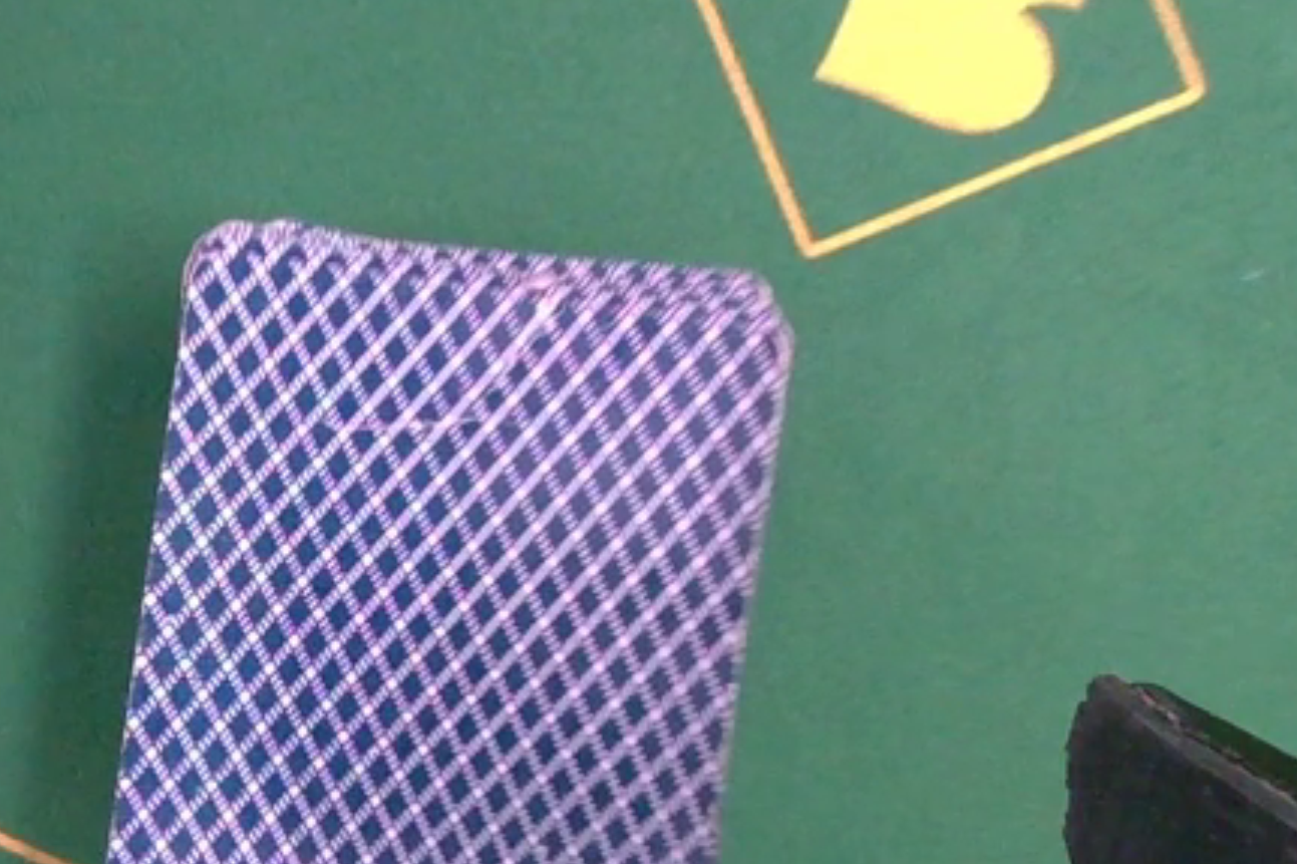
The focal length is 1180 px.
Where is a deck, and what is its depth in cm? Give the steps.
Pixel: (449, 627)
Edge pixels: (139, 620), (733, 701)
Apparent size = √((733 - 139)² + (701 - 620)²) = 599 px
Actual size ≈ 5.9 cm
Distance from the camera = focal length · actual size / apparent size = 1180 · 5.9 / 599 = 11.6 cm
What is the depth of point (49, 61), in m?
0.151
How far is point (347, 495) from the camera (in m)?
0.120
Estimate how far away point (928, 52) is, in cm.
15.1
